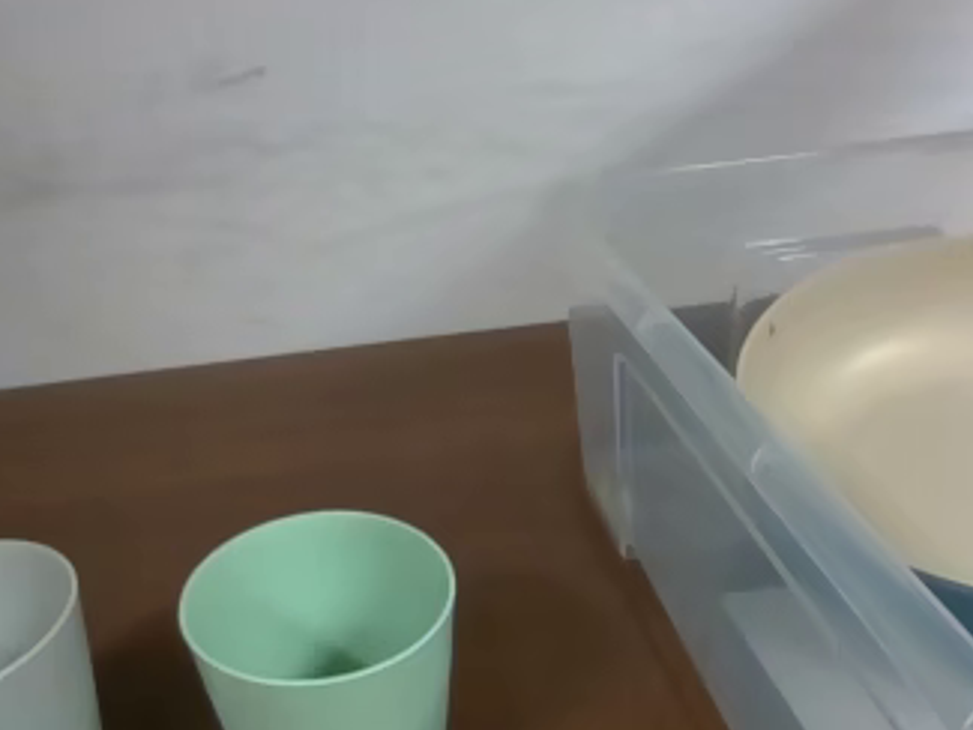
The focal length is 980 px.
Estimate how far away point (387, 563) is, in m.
0.300
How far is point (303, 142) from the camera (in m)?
0.571
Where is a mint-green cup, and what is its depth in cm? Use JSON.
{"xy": [321, 596], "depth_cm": 31.5}
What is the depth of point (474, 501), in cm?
45.9
